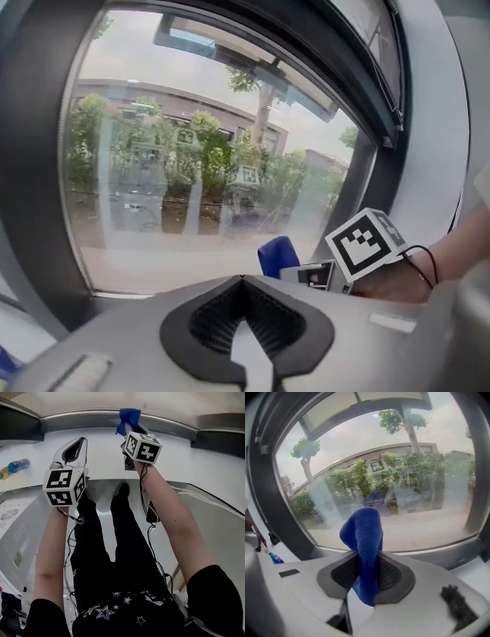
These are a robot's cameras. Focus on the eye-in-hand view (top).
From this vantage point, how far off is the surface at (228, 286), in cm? 8.5 cm
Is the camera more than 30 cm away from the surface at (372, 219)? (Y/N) N
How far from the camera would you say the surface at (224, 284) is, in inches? 3.5 in
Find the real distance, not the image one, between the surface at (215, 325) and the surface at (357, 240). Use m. 0.166 m
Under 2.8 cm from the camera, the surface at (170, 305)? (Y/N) N
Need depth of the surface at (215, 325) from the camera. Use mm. 64 mm
